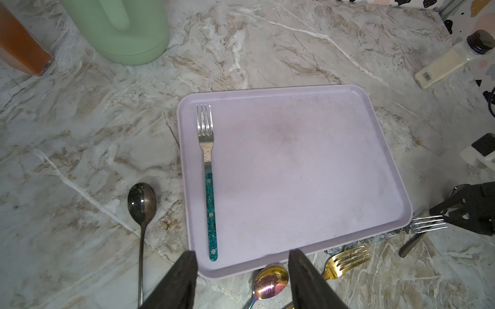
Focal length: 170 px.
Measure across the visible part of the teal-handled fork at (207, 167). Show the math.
Actual size ≈ 22.6 cm
Edge pixels: (204, 105), (212, 260)
Size in the image = √((212 − 204)² + (260 − 105)²) = 155 px
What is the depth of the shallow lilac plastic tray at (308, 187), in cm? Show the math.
Actual size ≈ 26.9 cm
Edge pixels: (264, 89), (307, 253)
Size in the image = √((307 − 264)² + (253 − 89)²) = 170 px
Distance = focal length × actual size ÷ size in the image = 170 × 26.9 ÷ 170 = 26.9 cm
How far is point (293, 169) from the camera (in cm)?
29.5
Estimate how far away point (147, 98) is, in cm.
28.7
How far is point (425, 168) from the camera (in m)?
0.349
